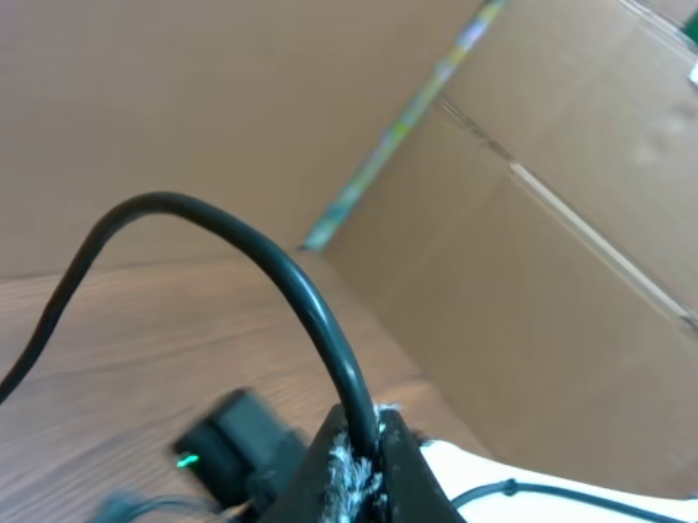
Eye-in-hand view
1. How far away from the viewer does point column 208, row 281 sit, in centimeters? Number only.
83.4
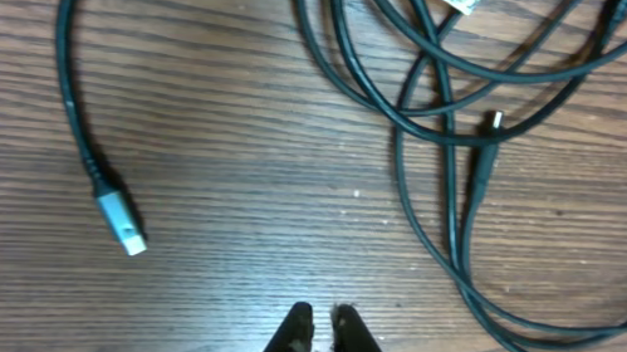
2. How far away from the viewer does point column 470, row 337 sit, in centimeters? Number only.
21.0
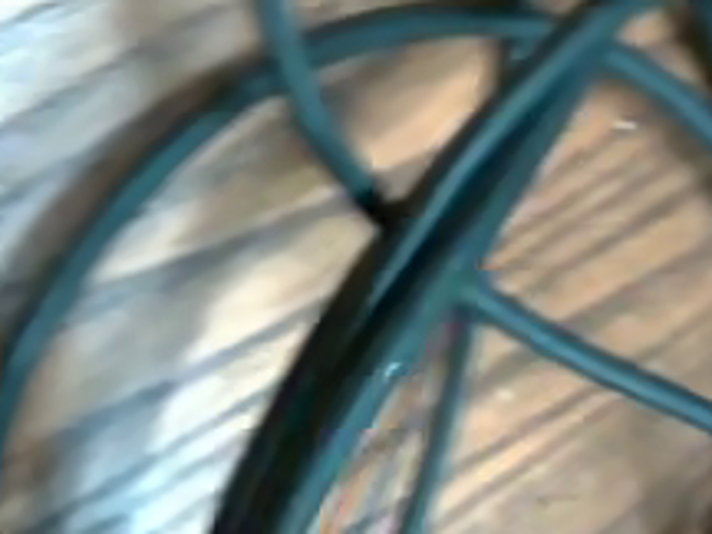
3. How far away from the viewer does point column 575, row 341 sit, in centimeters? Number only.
14.2
